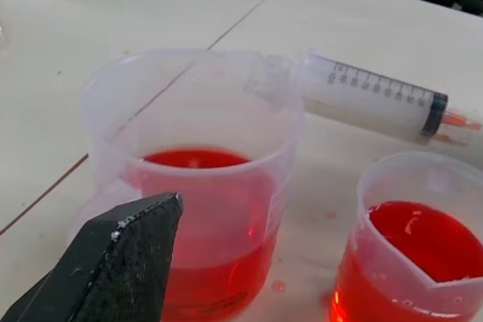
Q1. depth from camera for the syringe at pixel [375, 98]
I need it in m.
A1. 0.385 m or so.

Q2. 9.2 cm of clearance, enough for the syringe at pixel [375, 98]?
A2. Yes

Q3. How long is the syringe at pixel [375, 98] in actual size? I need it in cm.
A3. Around 15.8 cm, longest side.

